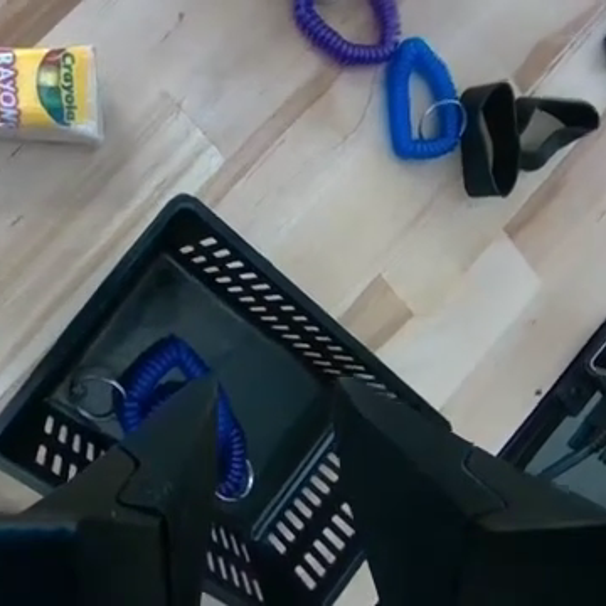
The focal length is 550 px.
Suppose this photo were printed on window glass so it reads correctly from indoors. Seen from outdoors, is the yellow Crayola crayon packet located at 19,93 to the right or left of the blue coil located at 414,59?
right

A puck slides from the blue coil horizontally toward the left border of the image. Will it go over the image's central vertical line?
yes

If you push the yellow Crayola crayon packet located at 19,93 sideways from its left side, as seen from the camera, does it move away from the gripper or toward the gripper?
toward the gripper

